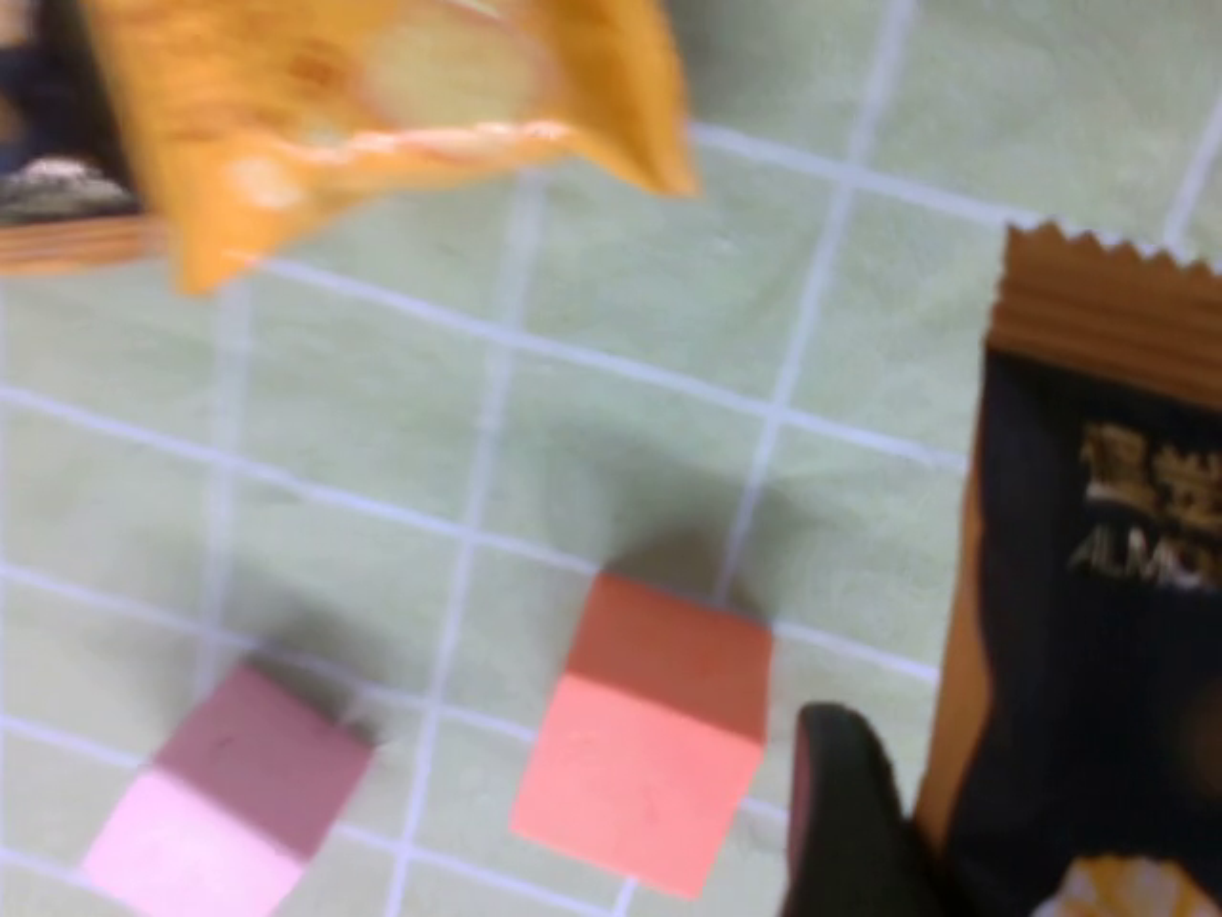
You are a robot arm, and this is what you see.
**Do you know how wide the orange cube near (650, 730) is?**
3.4 cm

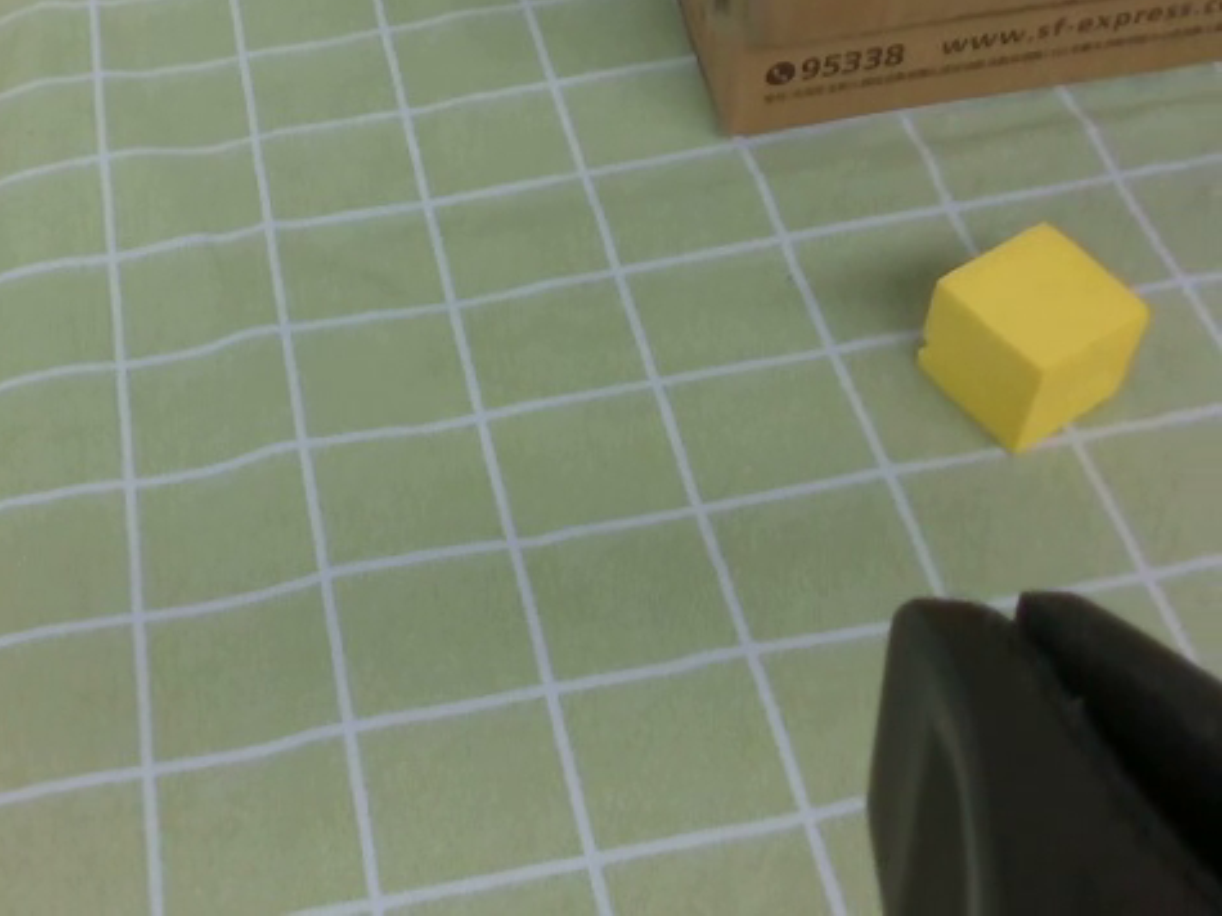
**Do you know how wide the yellow foam cube near (1035, 333) is?**
4.9 cm

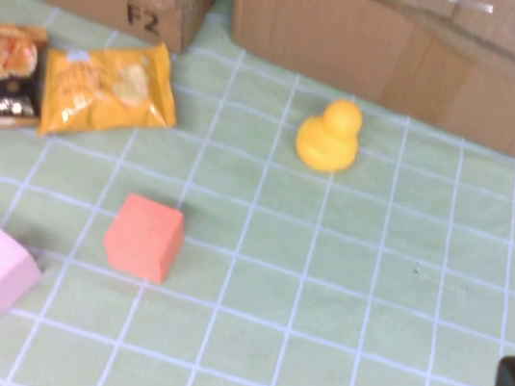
**Do you know how wide the orange pack near (107, 90) is?**
5.8 cm

